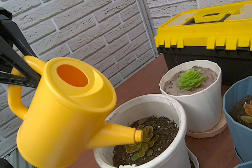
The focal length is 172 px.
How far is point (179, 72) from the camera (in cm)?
44.9
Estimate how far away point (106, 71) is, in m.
0.85
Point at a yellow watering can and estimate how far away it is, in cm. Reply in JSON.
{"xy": [64, 115], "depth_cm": 18.2}
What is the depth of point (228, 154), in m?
0.35
